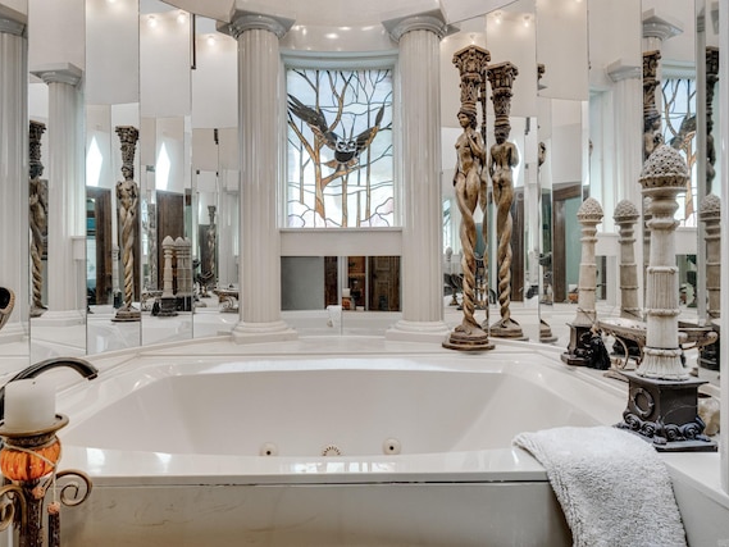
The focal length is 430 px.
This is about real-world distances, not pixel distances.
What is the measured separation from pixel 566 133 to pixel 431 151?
63 cm

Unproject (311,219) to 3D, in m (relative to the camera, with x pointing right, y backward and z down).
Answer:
(-0.31, -2.56, -0.32)

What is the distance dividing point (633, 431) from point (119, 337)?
6.13 ft

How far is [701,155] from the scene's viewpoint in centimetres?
119

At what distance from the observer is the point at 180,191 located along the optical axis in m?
2.14

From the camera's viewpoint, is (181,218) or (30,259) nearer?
(30,259)

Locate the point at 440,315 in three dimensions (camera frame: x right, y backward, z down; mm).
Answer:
(385, -2236, 217)

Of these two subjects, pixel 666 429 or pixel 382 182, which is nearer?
pixel 666 429

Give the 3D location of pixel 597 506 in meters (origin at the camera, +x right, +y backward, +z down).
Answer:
(0.44, -0.85, 0.45)

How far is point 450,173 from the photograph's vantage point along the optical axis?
244 centimetres

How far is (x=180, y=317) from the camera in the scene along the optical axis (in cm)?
213

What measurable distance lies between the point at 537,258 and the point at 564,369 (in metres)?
0.60

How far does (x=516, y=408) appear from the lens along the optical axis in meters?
1.57

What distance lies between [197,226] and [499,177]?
1.55 meters

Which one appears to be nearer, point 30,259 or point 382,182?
point 30,259

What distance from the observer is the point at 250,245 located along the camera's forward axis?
220 centimetres

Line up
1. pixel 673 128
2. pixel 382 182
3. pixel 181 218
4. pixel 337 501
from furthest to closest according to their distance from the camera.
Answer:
pixel 382 182, pixel 181 218, pixel 673 128, pixel 337 501

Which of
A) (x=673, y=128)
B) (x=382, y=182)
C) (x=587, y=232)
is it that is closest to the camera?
(x=673, y=128)

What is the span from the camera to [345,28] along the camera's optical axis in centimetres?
243

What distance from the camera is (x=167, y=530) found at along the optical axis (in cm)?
84

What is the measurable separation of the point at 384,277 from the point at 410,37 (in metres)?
1.27

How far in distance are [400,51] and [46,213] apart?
1806 millimetres

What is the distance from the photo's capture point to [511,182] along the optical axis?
7.02ft
